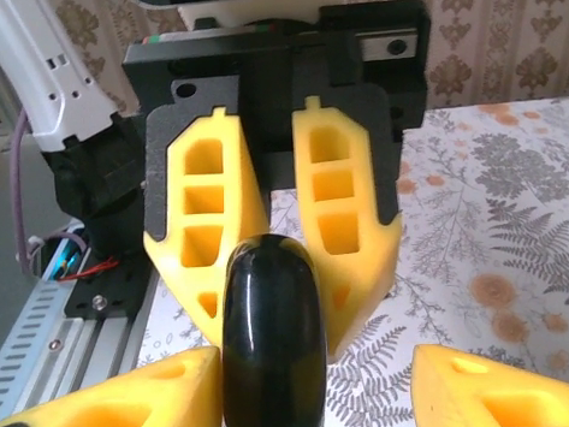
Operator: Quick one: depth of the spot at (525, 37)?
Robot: 70 centimeters
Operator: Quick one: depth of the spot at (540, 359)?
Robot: 37 centimeters
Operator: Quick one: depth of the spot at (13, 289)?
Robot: 51 centimeters
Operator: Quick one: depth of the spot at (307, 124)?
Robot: 13 centimeters
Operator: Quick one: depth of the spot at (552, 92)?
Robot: 76 centimeters
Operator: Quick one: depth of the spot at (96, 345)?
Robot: 44 centimeters
